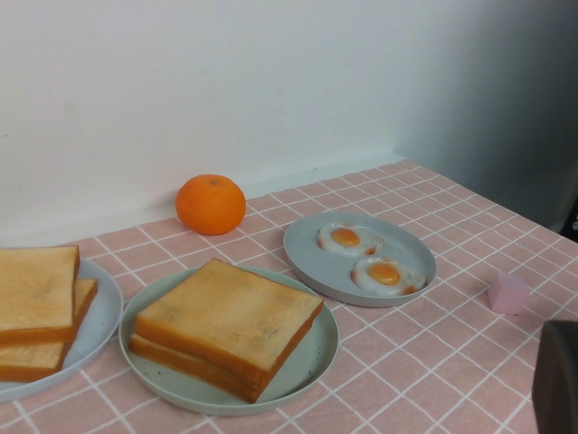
What's the z-distance of the pale pink block at (x=507, y=291) from the camera, in meters?
0.617
Would a 0.06 meters slot accommodate the pale pink block at (x=507, y=291) widthwise?
yes
closer one? the plate at (x=178, y=387) / the fried egg at (x=382, y=276)
plate
